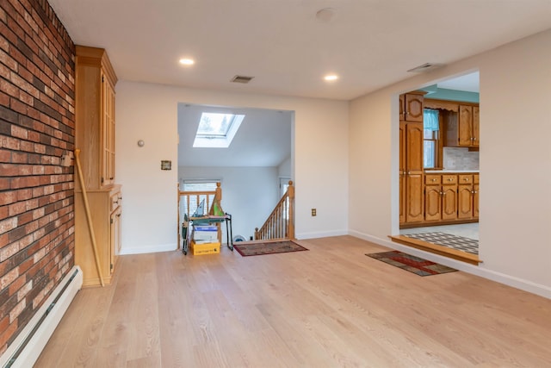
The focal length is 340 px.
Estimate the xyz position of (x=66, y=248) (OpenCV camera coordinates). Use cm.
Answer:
(-175, 54, 282)

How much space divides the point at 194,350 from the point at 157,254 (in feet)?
8.15

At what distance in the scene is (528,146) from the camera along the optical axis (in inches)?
117

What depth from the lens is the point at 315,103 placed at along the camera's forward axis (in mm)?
5320

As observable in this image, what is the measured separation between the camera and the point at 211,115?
6949 mm

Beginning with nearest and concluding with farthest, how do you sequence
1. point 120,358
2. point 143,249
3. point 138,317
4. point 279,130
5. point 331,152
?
point 120,358, point 138,317, point 143,249, point 331,152, point 279,130

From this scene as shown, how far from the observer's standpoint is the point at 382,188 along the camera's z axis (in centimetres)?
483

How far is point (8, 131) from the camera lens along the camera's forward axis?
1.73 metres

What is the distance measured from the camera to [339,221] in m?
5.56

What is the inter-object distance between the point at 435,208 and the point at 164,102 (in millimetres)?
4441

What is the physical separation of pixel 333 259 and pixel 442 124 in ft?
12.2

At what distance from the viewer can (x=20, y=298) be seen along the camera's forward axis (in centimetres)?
185

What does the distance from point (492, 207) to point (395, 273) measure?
45.1 inches

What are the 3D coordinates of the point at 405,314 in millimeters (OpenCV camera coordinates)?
(975, 978, 2529)

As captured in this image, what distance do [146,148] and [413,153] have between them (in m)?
3.92

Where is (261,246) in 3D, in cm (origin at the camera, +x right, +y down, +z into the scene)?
(-20, 89, 480)

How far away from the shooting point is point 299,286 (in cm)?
314

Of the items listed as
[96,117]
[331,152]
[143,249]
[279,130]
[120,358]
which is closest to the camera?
[120,358]

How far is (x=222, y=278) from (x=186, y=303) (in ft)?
2.17

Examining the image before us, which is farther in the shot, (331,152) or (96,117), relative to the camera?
(331,152)

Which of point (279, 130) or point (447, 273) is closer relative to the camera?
point (447, 273)

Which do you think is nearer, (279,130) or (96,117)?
(96,117)

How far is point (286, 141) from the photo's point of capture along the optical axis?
7590 mm
